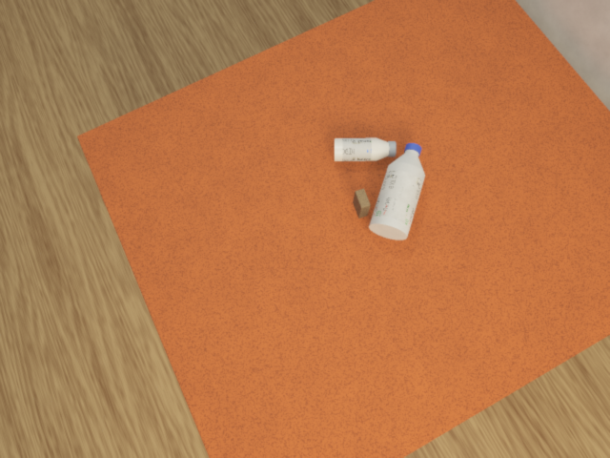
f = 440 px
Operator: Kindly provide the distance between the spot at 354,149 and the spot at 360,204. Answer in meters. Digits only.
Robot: 0.120
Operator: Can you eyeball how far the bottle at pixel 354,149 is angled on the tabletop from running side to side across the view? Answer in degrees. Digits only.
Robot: 0
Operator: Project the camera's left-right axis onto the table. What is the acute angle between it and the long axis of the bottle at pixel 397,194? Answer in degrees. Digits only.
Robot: 71
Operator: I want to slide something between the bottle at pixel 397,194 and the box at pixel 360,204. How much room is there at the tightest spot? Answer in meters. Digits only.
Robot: 0.009
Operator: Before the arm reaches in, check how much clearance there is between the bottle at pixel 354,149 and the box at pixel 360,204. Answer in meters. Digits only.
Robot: 0.074
